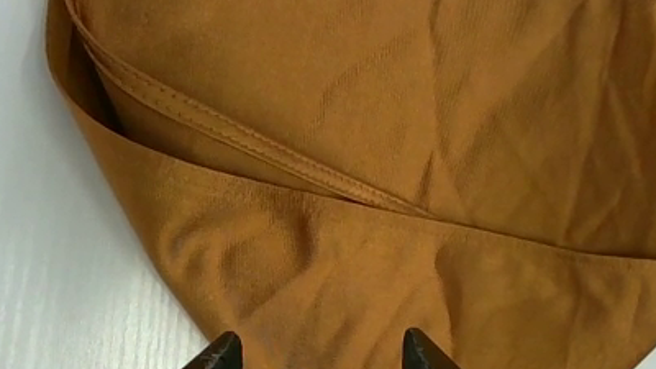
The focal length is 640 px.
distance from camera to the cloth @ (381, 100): 251 millimeters
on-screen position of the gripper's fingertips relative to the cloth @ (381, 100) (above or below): below
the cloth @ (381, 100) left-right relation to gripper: right
